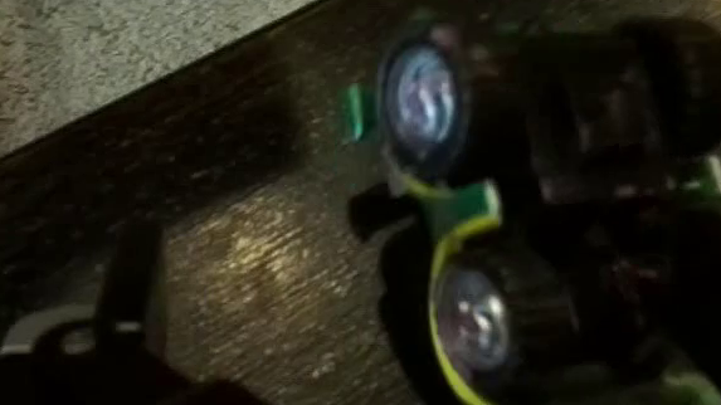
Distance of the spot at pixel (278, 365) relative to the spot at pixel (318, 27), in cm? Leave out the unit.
8.8
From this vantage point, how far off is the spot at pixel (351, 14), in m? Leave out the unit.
0.233
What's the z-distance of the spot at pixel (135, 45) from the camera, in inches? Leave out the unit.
27.9
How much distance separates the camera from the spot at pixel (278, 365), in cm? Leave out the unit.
18.9
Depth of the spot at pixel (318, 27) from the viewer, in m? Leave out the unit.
0.231
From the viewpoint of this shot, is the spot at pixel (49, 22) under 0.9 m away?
Yes.
